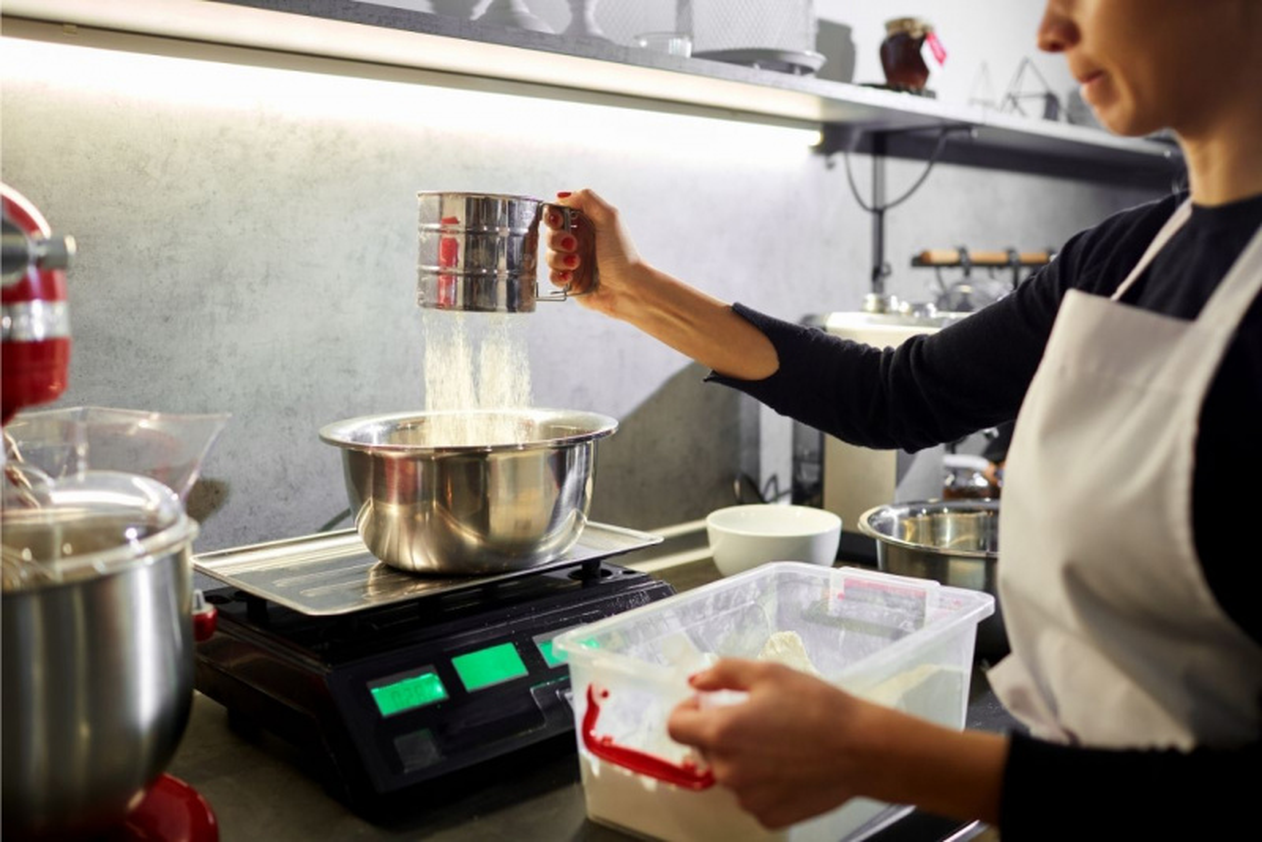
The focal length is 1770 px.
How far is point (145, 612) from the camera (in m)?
1.090
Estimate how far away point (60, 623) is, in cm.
105.4
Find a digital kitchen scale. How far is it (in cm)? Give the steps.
Pixel: (403, 651)
Edges: (199, 666), (672, 590)
Apparent size = √((672 − 199)² + (666 − 590)²) = 479 px
True size ≈ 37.1 cm
Distance = focal length × true size / apparent size = 1770 × 37.1 / 479 = 137.1 cm
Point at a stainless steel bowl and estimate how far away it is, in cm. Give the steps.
Pixel: (469, 484)
Edges: (349, 491), (592, 478)
Apparent size = √((592 − 349)² + (491 − 478)²) = 243 px
True size ≈ 19.5 cm
Distance = focal length × true size / apparent size = 1770 × 19.5 / 243 = 142.0 cm
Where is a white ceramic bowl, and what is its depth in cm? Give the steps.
Pixel: (772, 536)
Edges: (709, 538), (840, 533)
Apparent size = √((840 − 709)² + (538 − 533)²) = 131 px
True size ≈ 13.6 cm
Distance = focal length × true size / apparent size = 1770 × 13.6 / 131 = 183.8 cm
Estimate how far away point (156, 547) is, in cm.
109.7
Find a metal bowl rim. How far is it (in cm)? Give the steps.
Pixel: (545, 413)
Edges: (321, 439), (617, 426)
Apparent size = √((617 − 321)² + (439 − 426)²) = 296 px
True size ≈ 24.7 cm
Distance = focal length × true size / apparent size = 1770 × 24.7 / 296 = 147.7 cm
